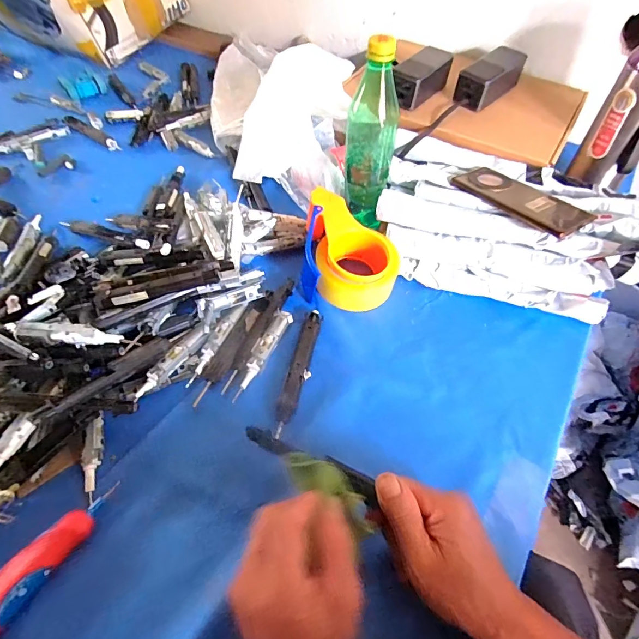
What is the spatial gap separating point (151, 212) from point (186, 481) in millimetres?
383

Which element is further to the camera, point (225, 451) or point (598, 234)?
point (598, 234)

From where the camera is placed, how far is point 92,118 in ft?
2.492

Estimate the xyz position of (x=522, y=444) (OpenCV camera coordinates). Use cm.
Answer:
(20.4, 12.6, 41.6)

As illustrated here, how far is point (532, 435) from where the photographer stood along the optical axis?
16.63 inches

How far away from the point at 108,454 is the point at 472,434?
363 millimetres

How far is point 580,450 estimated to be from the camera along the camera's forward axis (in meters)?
0.944

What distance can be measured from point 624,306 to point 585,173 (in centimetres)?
39.0

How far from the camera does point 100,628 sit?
33.1 centimetres

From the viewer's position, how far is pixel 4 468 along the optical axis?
37.6 cm

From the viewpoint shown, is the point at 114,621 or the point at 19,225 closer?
the point at 114,621

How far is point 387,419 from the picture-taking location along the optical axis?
1.407 ft

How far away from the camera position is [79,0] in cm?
79.9

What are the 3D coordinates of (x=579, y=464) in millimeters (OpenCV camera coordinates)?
(593, 330, 940)

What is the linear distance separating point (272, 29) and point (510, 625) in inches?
43.93

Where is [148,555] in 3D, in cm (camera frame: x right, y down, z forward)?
(-14.9, 20.6, 35.9)

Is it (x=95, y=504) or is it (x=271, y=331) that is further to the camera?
(x=271, y=331)

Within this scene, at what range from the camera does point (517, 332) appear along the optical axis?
50.0 cm

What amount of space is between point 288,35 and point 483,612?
3.517 ft

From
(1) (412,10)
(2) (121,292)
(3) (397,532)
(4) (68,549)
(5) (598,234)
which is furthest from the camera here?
(1) (412,10)

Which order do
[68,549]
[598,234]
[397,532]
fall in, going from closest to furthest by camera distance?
1. [397,532]
2. [68,549]
3. [598,234]

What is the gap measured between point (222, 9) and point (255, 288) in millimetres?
842

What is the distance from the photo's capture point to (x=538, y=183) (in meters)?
0.562
